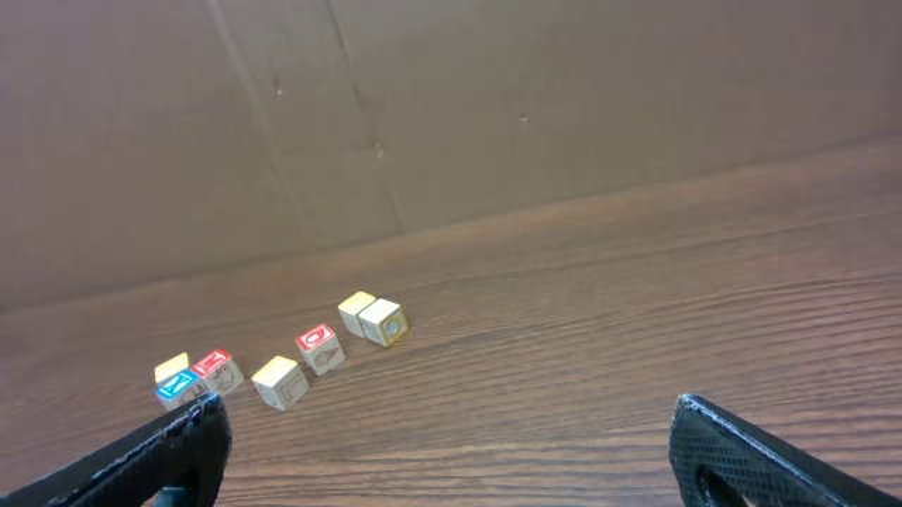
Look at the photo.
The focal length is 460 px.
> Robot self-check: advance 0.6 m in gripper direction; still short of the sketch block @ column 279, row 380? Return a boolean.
False
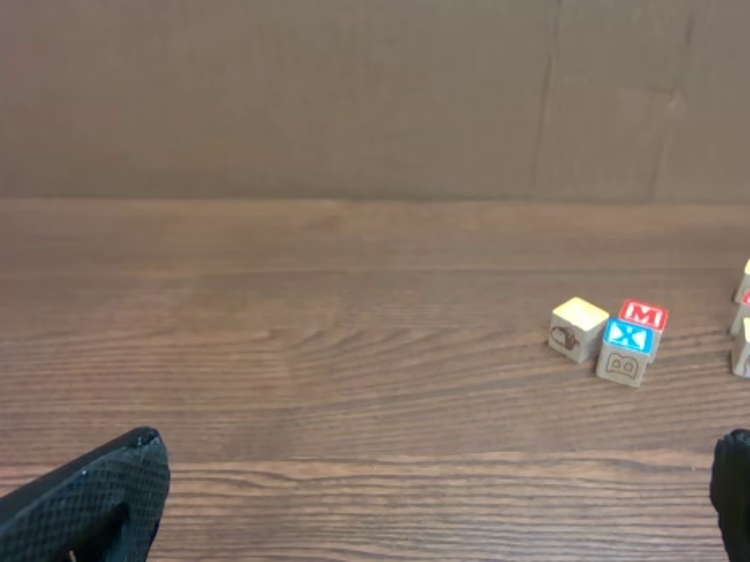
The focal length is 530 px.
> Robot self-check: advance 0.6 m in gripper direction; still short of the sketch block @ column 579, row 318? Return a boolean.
False
